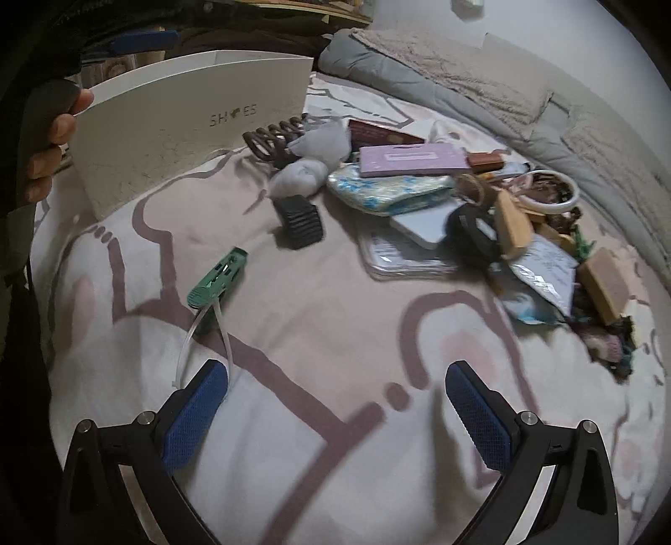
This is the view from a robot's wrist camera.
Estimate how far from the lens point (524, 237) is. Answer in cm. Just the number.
16.2
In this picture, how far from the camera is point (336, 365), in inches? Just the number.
4.7
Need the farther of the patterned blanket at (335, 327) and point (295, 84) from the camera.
point (295, 84)
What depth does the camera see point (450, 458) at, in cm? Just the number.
9.6
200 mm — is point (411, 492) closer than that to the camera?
Yep.
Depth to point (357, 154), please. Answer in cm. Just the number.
24.3
